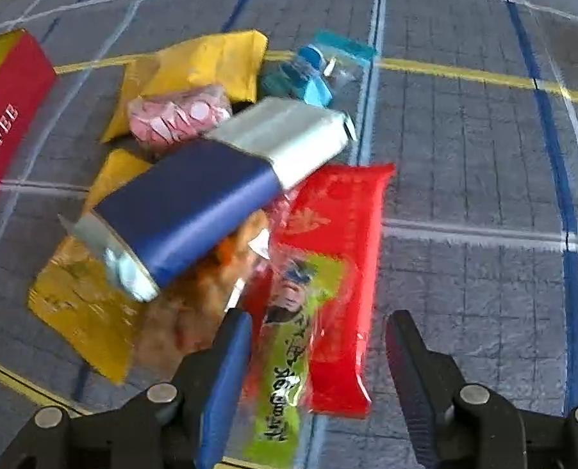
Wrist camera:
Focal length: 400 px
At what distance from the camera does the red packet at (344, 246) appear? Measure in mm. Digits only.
151
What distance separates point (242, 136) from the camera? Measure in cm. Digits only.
16.1
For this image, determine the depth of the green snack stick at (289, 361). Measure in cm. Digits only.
11.6
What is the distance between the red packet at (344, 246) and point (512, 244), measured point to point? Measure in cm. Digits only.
7.7
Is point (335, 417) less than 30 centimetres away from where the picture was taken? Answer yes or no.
Yes
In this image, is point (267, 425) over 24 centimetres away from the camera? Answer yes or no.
No
